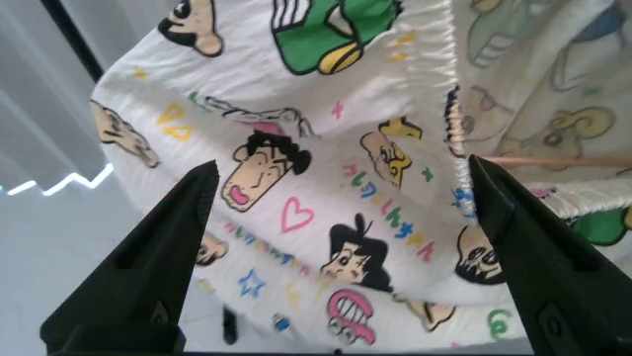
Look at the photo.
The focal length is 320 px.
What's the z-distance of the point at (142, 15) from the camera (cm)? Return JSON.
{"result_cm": 101.5}
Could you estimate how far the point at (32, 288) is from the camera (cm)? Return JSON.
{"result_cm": 110.8}
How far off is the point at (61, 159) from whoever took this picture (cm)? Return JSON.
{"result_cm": 132.8}
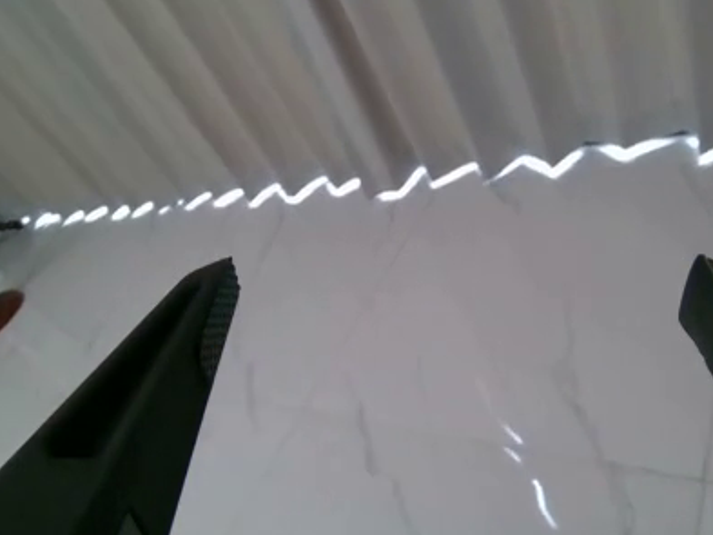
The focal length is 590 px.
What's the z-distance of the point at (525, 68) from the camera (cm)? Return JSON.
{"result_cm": 129.1}
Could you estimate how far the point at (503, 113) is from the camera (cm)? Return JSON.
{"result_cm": 140.7}
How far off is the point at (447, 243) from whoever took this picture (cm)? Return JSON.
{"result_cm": 142.5}
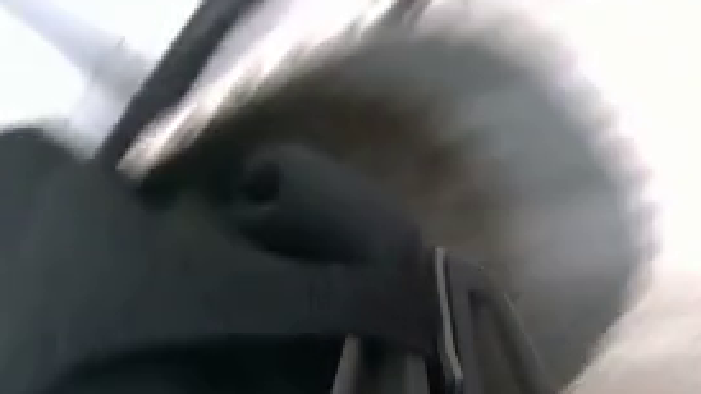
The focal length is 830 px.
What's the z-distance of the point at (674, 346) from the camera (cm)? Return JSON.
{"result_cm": 60.8}
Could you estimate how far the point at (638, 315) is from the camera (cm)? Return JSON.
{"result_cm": 67.3}
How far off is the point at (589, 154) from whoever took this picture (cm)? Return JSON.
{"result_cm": 70.3}
